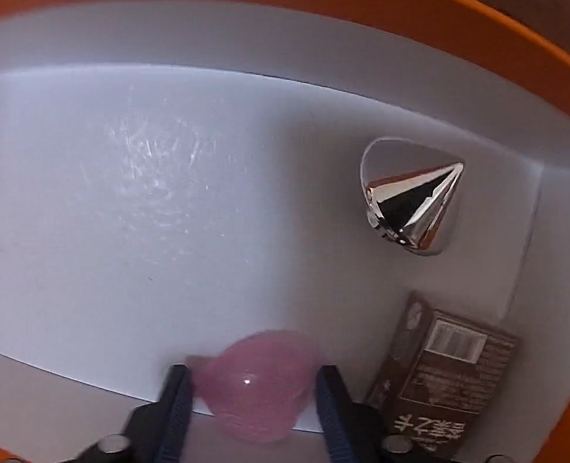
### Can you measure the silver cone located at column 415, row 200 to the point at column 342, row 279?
~1.4 inches

